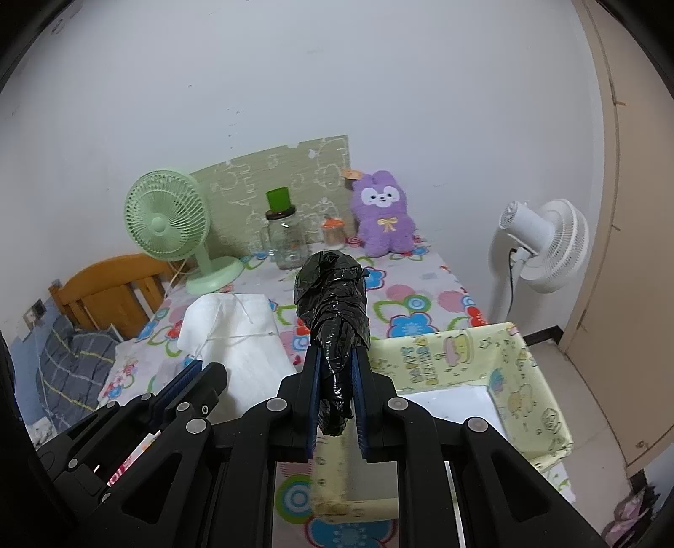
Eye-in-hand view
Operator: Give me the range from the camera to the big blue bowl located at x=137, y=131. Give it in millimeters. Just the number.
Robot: not in frame
Operator: Find the yellow patterned storage box. Give the pixel, then the depth in millimeters.
Robot: x=518, y=379, 193 millimetres
Operator: In three-dimensional space, how far apart are pixel x=466, y=356 and pixel x=156, y=191? Give it in millimeters. Just the number.
Robot: 594
Operator: nearer the camera? pixel x=198, y=308 or pixel x=442, y=314
Robot: pixel x=198, y=308
Operator: the depth at the white floor fan? Give it in millimeters. Just the number.
Robot: 535
